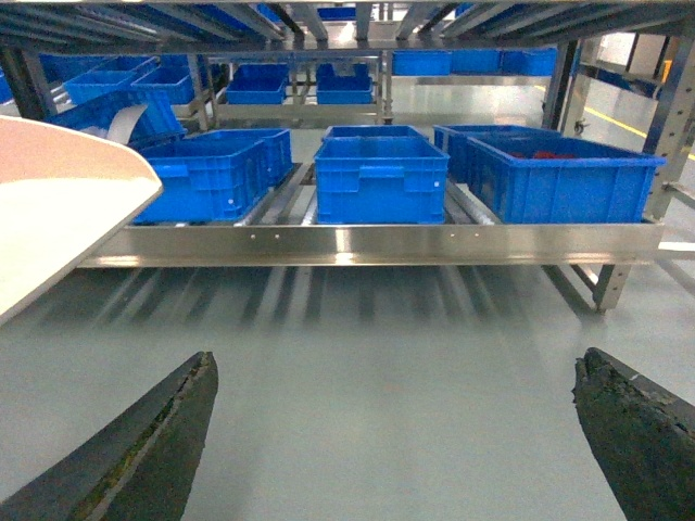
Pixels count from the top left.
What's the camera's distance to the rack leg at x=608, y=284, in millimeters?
1206
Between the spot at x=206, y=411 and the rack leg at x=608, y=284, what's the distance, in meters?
1.333
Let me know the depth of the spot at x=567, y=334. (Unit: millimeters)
1200
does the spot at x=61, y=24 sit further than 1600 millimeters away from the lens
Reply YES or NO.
NO.
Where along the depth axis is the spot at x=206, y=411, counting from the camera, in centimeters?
9.7
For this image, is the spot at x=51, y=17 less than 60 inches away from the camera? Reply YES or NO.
YES.
